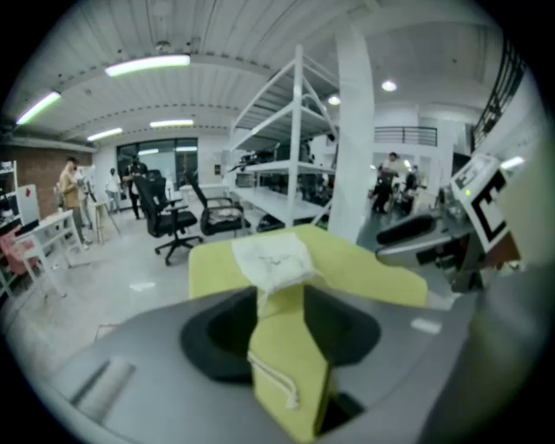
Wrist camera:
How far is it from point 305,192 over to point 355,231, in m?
1.058 meters
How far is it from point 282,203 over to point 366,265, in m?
1.183 meters
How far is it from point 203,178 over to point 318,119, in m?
4.901 meters
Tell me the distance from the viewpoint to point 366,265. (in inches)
15.2 inches
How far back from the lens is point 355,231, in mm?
1137 millimeters
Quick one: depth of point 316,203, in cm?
172.0 centimeters
